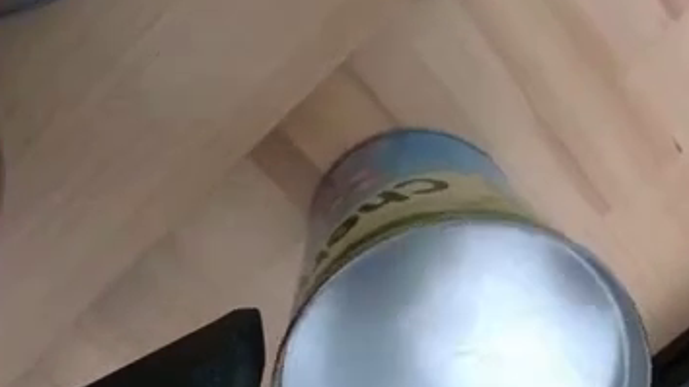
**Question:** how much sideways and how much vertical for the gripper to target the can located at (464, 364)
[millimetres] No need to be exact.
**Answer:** 6 millimeters to the left, 6 millimeters down

